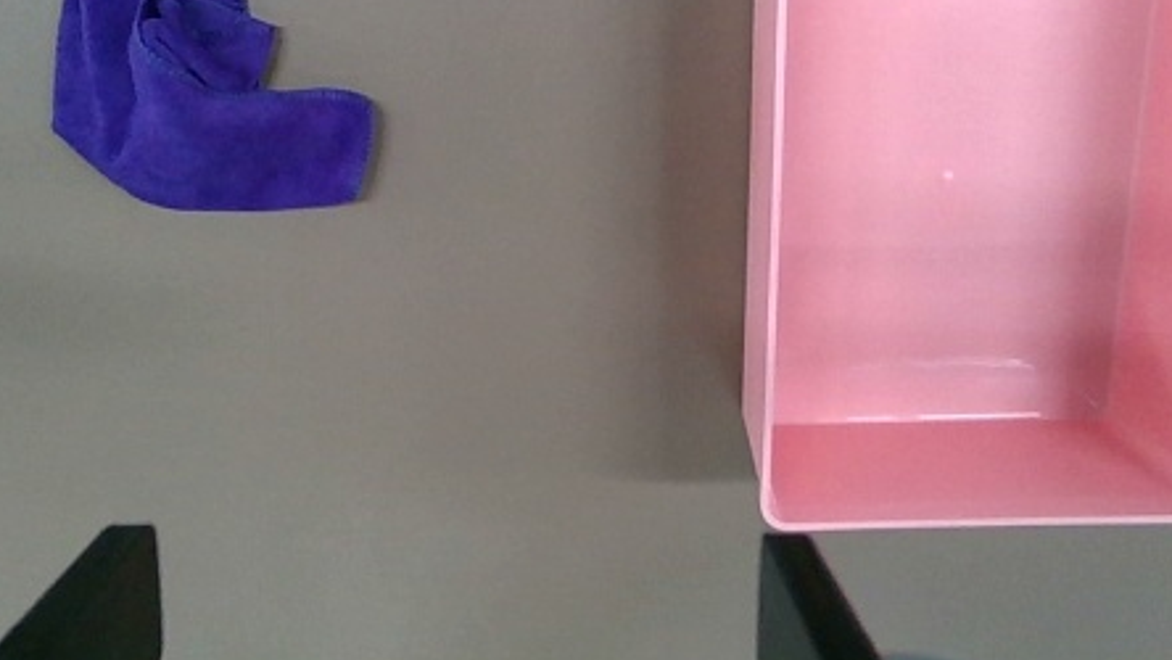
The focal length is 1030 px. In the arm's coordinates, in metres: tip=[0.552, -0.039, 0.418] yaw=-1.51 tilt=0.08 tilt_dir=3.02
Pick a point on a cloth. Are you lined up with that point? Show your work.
Cloth: at (228, 130)
Where the gripper would land: (521, 139)
Gap right in the image ≈ -0.159 m
Gap up in the image ≈ 0.012 m
Image right, in the arm's axes = (cos(yaw), sin(yaw)) = (cos(-1.51), sin(-1.51)) = (0.061, -0.998)
Image up, in the arm's axes = (-sin(yaw), cos(yaw)) = (0.998, 0.061)
Move = gap right · image right + gap up · image up = -0.159 · (0.061, -0.998) + 0.012 · (0.998, 0.061) = (0.002, 0.159) m
Target = tip + move = (0.552, -0.039) + (0.002, 0.159) = (0.554, 0.120) m
Length of the move = √(0.002² + 0.159²) = 0.159 m
Lined up (within 0.02 m)? 0.159 ≥ 0.02, so no
